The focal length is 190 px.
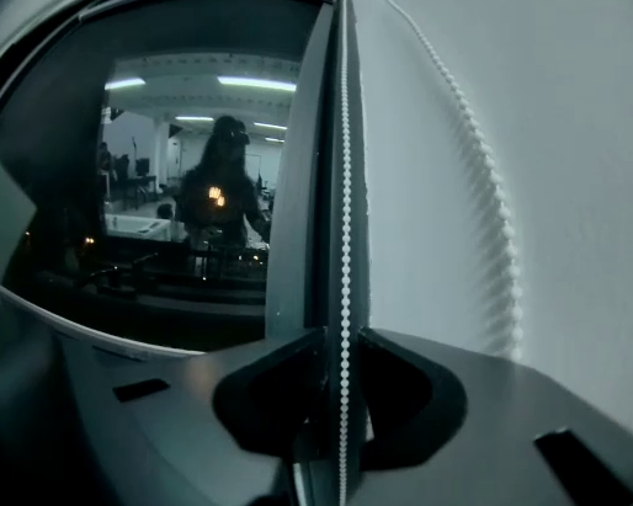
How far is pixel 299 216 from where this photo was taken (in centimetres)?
14.2

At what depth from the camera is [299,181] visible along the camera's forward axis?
0.471 ft

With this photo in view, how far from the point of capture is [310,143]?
14.4 cm

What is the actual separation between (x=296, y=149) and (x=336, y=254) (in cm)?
9.8

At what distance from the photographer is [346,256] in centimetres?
12.2

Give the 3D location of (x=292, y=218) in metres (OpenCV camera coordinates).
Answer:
(-0.019, -0.027, 0.143)

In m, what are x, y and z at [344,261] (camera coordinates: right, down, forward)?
(0.018, 0.006, 0.122)

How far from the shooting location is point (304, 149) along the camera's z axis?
0.145 m

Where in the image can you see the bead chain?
(346, 176)

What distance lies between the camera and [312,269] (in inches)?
5.40

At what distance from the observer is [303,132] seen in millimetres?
147

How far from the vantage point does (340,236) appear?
0.407 ft
